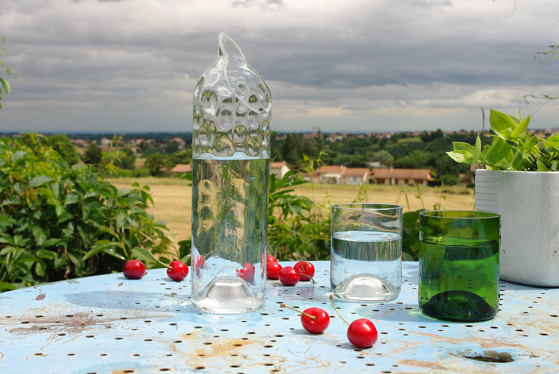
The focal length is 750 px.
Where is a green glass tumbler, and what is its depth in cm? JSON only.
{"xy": [459, 265], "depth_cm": 68.0}
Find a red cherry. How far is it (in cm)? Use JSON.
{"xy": [362, 333], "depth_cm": 61.5}
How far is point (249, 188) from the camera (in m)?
0.74
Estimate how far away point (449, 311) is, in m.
0.69
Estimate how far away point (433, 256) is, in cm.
68.8
